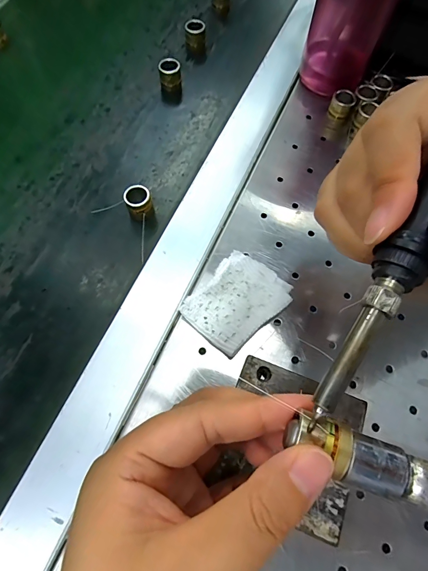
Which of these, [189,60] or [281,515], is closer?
[281,515]

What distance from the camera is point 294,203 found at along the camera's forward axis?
0.278m

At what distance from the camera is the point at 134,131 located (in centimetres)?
31.3

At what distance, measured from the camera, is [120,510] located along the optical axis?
119 mm

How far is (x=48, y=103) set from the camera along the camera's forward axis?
32.8cm

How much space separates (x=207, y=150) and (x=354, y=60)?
162 mm

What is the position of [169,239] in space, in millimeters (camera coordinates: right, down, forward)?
(-54, -55, 419)

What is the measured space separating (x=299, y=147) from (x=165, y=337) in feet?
0.644

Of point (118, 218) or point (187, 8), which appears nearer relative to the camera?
point (118, 218)

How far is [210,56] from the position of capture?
14.03 inches

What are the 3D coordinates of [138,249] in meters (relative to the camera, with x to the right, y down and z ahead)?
(-0.056, -0.027, 0.260)

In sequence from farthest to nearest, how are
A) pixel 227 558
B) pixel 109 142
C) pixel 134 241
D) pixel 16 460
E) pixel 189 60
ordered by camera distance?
1. pixel 189 60
2. pixel 109 142
3. pixel 134 241
4. pixel 16 460
5. pixel 227 558

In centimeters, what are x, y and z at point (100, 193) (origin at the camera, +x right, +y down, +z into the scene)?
(-9.3, -7.5, 28.5)

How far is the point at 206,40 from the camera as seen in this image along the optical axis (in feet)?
1.164

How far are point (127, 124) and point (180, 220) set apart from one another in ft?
0.426

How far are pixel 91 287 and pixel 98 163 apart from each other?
0.381 ft

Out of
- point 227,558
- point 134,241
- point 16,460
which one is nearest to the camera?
point 227,558

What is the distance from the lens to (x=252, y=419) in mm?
138

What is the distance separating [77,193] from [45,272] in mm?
72

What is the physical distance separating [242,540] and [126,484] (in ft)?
0.144

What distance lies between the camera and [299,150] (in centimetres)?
29.9

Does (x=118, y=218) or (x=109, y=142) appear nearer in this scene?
(x=118, y=218)

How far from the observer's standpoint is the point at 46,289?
251mm
